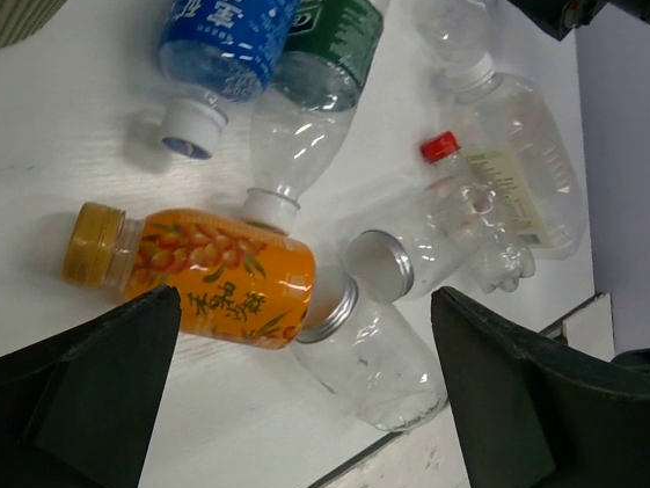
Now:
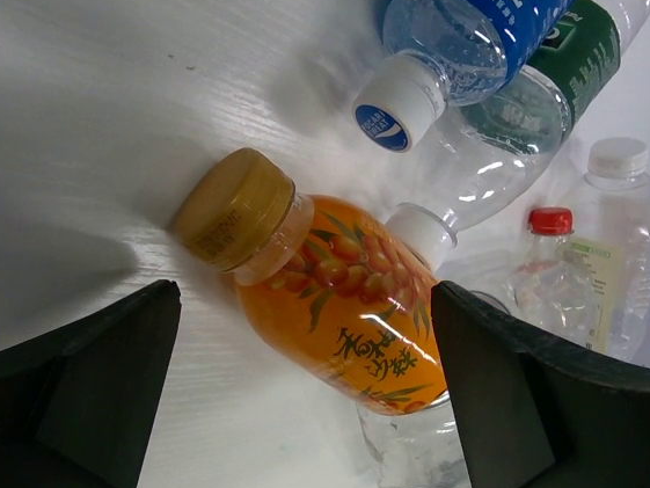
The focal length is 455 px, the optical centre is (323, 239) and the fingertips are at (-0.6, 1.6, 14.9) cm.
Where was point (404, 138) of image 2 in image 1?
[200, 149]
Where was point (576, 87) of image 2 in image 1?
[338, 49]
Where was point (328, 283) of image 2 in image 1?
[162, 268]
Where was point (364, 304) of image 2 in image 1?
[196, 272]
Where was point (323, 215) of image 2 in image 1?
[150, 225]
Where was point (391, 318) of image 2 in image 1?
[223, 274]
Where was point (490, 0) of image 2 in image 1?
[206, 33]
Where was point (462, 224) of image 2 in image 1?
[298, 189]
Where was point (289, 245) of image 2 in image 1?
[129, 254]
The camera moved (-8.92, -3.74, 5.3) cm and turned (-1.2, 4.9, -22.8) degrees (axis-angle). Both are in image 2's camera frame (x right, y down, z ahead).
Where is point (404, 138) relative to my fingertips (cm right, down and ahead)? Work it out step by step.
Match in image 1: (200, 149)
Lens distortion: small
With the camera's turn undone = (200, 149) rotated by (1.2, -4.9, 22.8) degrees = (206, 87)
Shift in x = 206 - 404 = -198 px
Pixels from centre = 206 - 323 = -117 px
Depth = (focal length · move right - pixels from centre · move ahead) / shift = (455 · (-8.92) - (-117) · 5.3) / (-198) = (-4058.6 - (-620.1)) / (-198) = -3438.5 / (-198) = 17.4 cm
Right of the camera = (x - centre x) · depth / focal length = (404 - 323) · 17.4 / 455 = 3.1 cm
Down from the camera = (y - centre y) · depth / focal length = (138 - 239) · 17.4 / 455 = -3.9 cm
Offset = (right, down, depth) - fingertips = (3.1, -3.9, 17.4) - (-0.6, 1.6, 14.9) = (3.7, -5.5, 2.5) cm
Would the fingertips close on that exact spot? no
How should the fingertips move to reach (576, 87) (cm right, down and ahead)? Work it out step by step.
Match in image 1: (338, 49)
Lens distortion: small
With the camera's turn undone = (338, 49) rotated by (1.2, -4.9, 22.8) degrees = (375, 52)
Shift in x = 375 - 576 = -201 px
Pixels from centre = 375 - 323 = 52 px
Depth = (focal length · move right - pixels from centre · move ahead) / shift = (455 · (-8.92) - 52 · 5.3) / (-201) = (-4058.6 - 275.6) / (-201) = -4334.2 / (-201) = 21.6 cm
Right of the camera ≈ 12.2 cm
Down from the camera ≈ -7.3 cm
Offset = (right, down, depth) - fingertips = (12.2, -7.3, 21.6) - (-0.6, 1.6, 14.9) = (12.8, -8.9, 6.7) cm
Would the fingertips close on that exact spot? no
